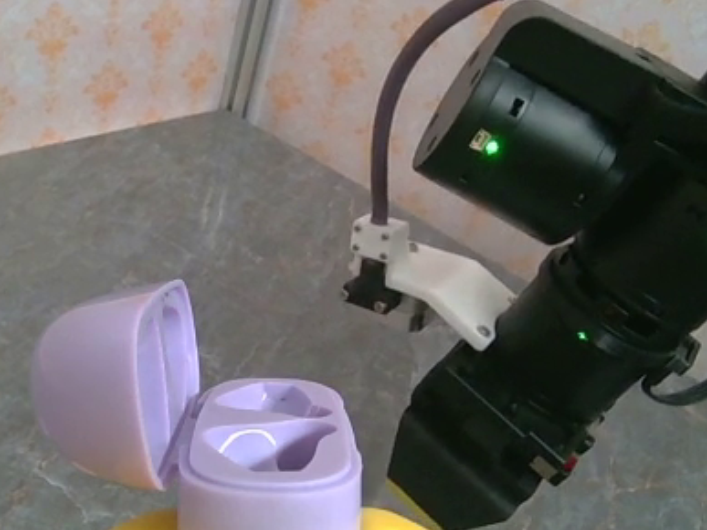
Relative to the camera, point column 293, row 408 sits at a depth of 94 mm.
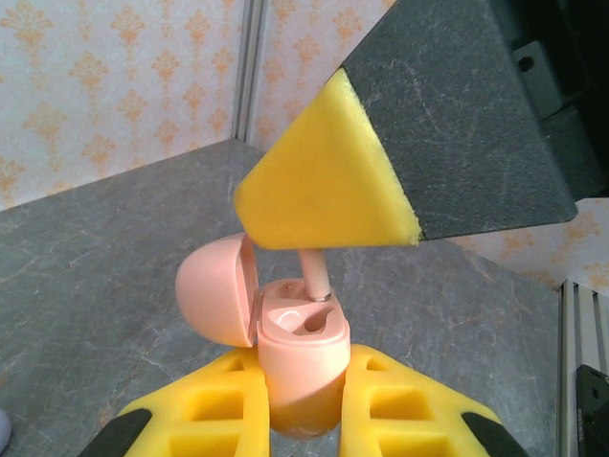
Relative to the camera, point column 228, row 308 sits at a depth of 72 mm.
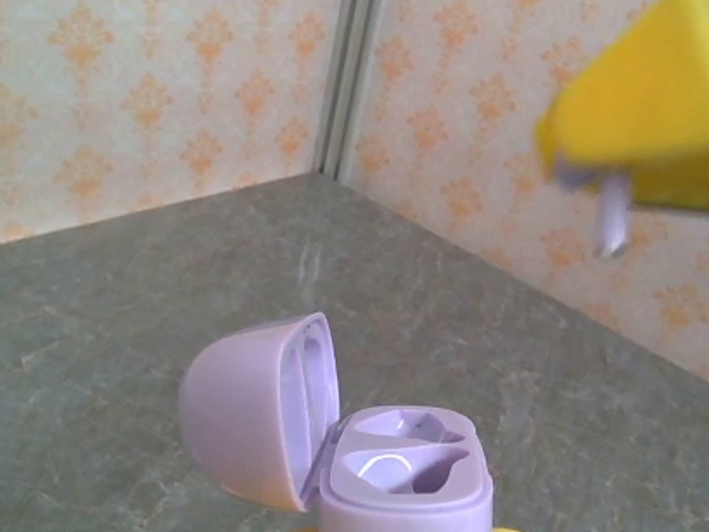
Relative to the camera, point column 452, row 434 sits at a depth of 89 mm.
